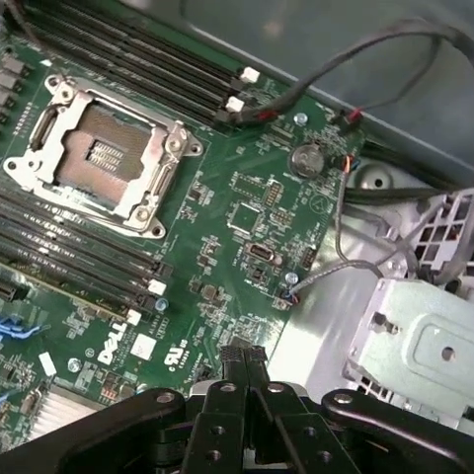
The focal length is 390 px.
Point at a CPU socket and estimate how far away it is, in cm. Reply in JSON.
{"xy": [103, 155], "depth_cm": 23.4}
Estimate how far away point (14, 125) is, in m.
0.231
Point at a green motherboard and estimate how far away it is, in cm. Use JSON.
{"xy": [245, 221], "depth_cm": 24.2}
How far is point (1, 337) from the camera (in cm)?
22.1
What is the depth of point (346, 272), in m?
0.258
